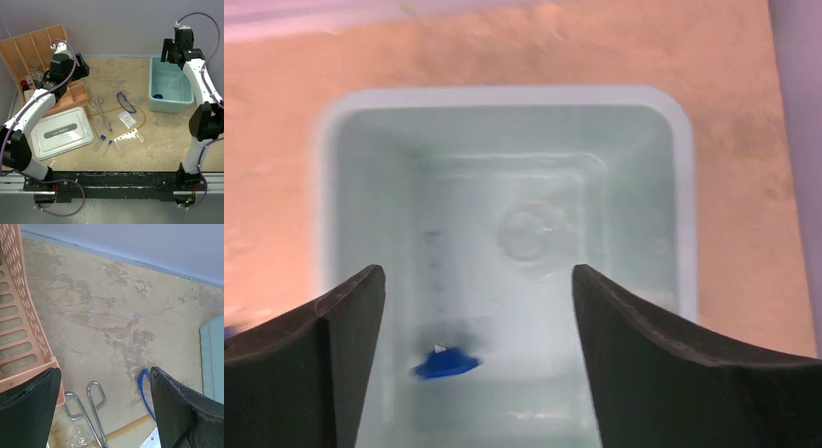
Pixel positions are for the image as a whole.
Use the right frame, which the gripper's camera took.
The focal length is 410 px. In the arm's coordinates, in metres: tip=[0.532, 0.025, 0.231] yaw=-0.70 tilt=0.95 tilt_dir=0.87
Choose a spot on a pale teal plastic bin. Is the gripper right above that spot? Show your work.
Pale teal plastic bin: pixel (498, 96)
Where the gripper would land: (479, 260)
Gap right in the picture ≈ 0.012 m
Gap up in the picture ≈ 0.096 m
Picture right, in the arm's axes = (cos(yaw), sin(yaw)) = (cos(-0.70), sin(-0.70)) = (0.765, -0.644)
Picture up, in the arm's axes = (-sin(yaw), cos(yaw)) = (0.644, 0.765)
Move = gap right * picture right + gap up * picture up = 0.012 * (0.765, -0.644) + 0.096 * (0.644, 0.765) = (0.071, 0.066) m
Target = tip + move = (0.532, 0.025) + (0.071, 0.066) = (0.603, 0.091) m
Distance to move = sqrt(0.071^2 + 0.066^2) = 0.097 m
Lined up (within 0.02 m)? 0.097 >= 0.02, so no
